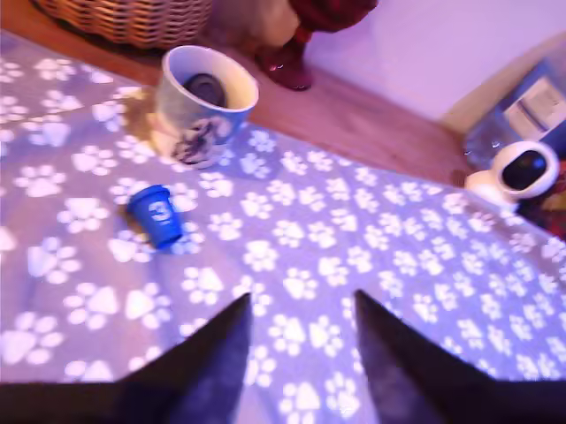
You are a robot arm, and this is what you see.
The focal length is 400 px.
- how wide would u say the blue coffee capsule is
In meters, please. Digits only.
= 0.029
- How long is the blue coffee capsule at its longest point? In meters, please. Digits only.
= 0.046
